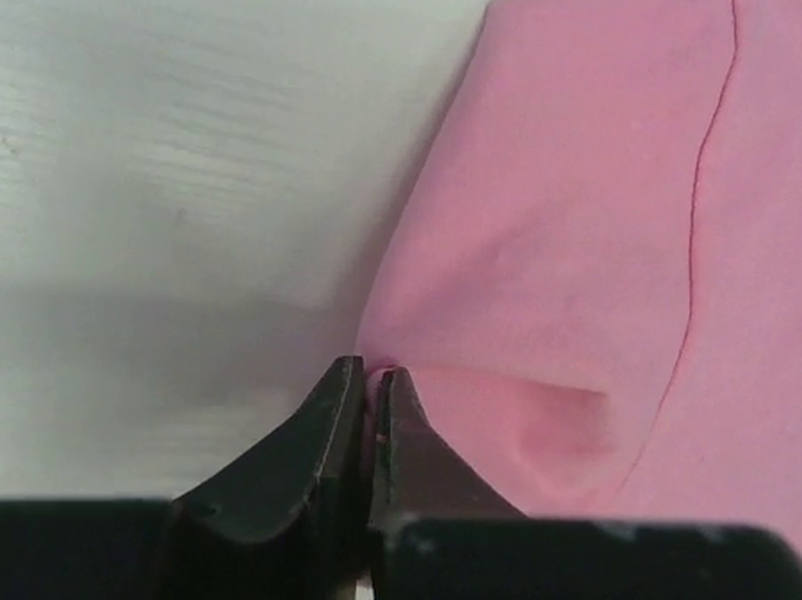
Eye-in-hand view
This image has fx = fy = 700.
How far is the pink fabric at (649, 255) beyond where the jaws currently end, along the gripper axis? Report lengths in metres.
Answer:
0.063 metres ahead.
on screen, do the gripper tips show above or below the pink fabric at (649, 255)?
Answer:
The gripper tips appear below the pink fabric at (649, 255) in the image.
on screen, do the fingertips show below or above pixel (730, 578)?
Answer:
The fingertips appear above pixel (730, 578) in the photo.
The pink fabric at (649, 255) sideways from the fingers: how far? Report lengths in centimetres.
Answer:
Maybe 8.0 centimetres right.
